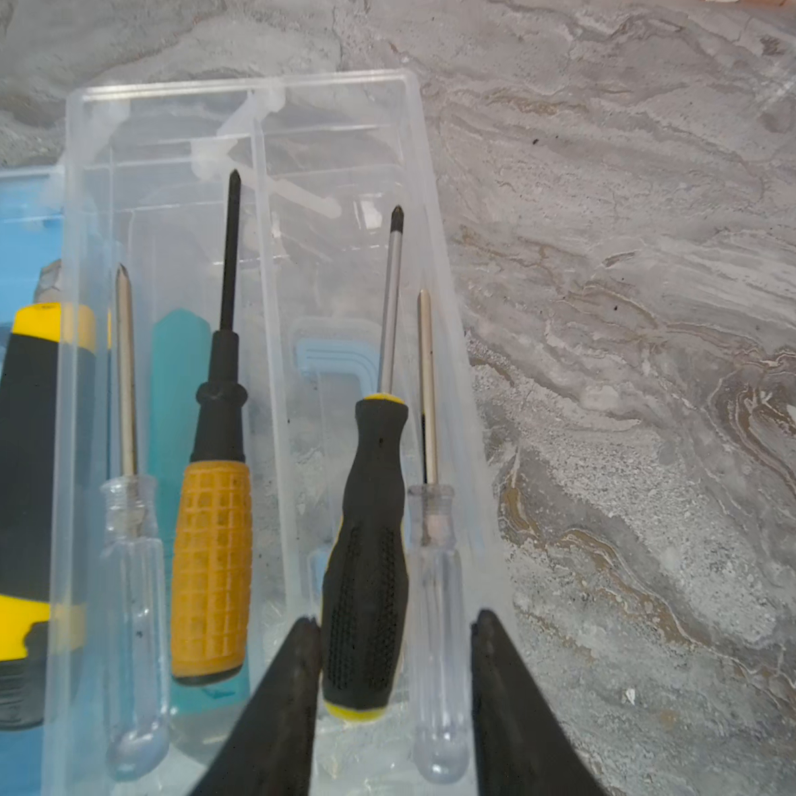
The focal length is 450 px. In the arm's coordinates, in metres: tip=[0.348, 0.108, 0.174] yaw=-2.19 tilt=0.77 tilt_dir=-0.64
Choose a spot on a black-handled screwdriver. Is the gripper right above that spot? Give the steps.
Black-handled screwdriver: at (365, 547)
Going straight down, the gripper lands at: (379, 618)
Offset right in the picture ~ -0.004 m
Offset up in the picture ~ 0.017 m
Picture right, in the arm's axes = (cos(yaw), sin(yaw)) = (cos(-2.19), sin(-2.19)) = (-0.580, -0.814)
Picture up, in the arm's axes = (-sin(yaw), cos(yaw)) = (0.814, -0.580)
Move = offset right * picture right + offset up * picture up = -0.004 * (-0.580, -0.814) + 0.017 * (0.814, -0.580) = (0.016, -0.007) m
Goal = tip + move = (0.348, 0.108) + (0.016, -0.007) = (0.364, 0.101) m
Length of the move = sqrt(0.016**2 + (-0.007)**2) = 0.017 m
Lined up (within 0.02 m)? 0.017 < 0.02, so yes
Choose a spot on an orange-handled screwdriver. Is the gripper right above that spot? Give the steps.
Orange-handled screwdriver: at (212, 569)
Going straight down, the gripper lands at: (379, 618)
Offset right in the picture ~ -0.047 m
Offset up in the picture ~ 0.012 m
Picture right, in the arm's axes = (cos(yaw), sin(yaw)) = (cos(-2.19), sin(-2.19)) = (-0.580, -0.814)
Picture up, in the arm's axes = (-sin(yaw), cos(yaw)) = (0.814, -0.580)
Move = offset right * picture right + offset up * picture up = -0.047 * (-0.580, -0.814) + 0.012 * (0.814, -0.580) = (0.037, 0.031) m
Goal = tip + move = (0.348, 0.108) + (0.037, 0.031) = (0.385, 0.139) m
Length of the move = sqrt(0.037**2 + 0.031**2) = 0.048 m
Lined up (within 0.02 m)? 0.048 >= 0.02, so no
